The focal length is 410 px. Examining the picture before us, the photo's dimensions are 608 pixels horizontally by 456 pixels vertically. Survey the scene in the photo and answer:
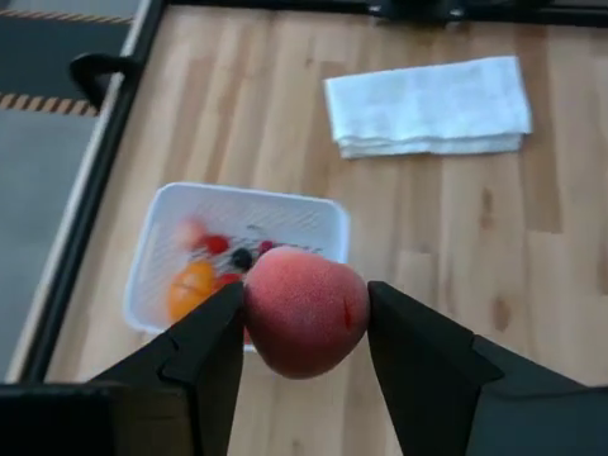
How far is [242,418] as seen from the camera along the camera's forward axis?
408mm

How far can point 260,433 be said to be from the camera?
1.321 feet

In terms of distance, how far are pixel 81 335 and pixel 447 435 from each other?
46.7cm

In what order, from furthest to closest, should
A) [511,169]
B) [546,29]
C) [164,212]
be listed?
[546,29] > [511,169] > [164,212]

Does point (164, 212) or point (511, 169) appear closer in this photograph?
point (164, 212)

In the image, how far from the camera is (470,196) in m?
0.488

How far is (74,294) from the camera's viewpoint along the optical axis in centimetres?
45.4

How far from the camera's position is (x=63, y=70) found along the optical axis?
1700 millimetres

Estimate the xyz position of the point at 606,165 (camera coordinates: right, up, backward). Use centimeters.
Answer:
(34.9, 7.3, -49.8)

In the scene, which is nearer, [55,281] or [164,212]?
[164,212]

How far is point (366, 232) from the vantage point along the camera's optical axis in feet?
1.558

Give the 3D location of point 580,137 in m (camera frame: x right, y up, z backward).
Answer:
(0.330, 0.108, -0.512)

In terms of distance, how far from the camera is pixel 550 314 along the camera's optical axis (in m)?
0.440

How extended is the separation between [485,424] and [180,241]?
427mm

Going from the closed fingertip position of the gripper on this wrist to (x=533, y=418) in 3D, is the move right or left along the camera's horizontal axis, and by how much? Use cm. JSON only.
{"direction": "right", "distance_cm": 2.5}

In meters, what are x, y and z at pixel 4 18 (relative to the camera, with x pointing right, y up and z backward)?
(-1.409, 0.987, -1.824)

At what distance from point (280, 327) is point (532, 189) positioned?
0.482 metres

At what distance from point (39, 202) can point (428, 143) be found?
151.5cm

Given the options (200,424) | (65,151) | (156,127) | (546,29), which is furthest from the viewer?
(65,151)

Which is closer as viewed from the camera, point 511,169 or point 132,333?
point 132,333

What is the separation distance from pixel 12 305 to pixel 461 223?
150.1cm

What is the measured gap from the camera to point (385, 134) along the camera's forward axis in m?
0.504

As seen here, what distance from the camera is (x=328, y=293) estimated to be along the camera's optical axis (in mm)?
95

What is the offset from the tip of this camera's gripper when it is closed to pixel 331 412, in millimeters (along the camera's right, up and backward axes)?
(24, -164, -299)

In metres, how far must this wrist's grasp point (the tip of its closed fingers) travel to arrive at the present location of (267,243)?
0.350

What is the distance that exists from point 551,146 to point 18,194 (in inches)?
67.42

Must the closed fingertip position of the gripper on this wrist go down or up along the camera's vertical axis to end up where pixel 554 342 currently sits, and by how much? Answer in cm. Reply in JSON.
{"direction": "down", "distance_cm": 9.6}
